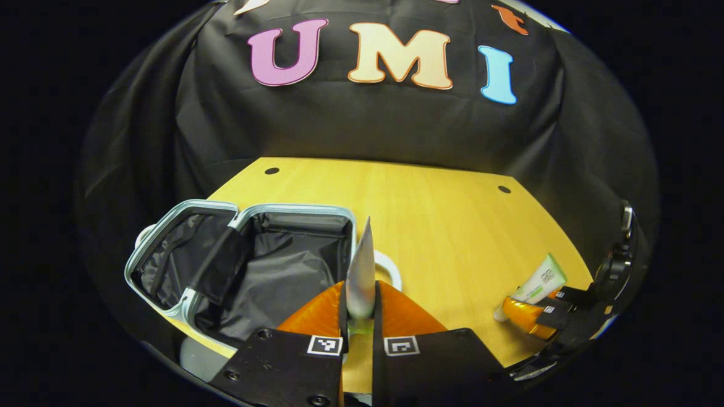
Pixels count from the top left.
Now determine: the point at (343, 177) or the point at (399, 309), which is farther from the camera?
The point at (343, 177)
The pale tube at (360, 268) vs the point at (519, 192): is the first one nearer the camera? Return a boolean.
True
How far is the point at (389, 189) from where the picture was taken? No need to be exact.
54 centimeters
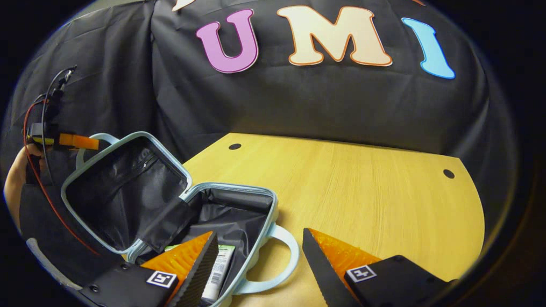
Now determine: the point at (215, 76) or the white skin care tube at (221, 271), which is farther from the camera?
The point at (215, 76)
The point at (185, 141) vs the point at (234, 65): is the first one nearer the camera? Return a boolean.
False
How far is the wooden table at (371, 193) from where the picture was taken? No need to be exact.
40 centimeters
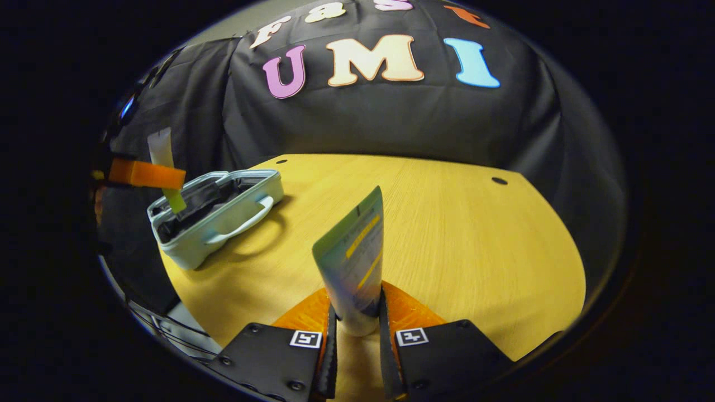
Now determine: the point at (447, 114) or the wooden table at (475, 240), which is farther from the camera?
The point at (447, 114)
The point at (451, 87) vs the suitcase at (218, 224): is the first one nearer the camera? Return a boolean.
False
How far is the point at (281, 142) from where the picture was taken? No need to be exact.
84 centimeters
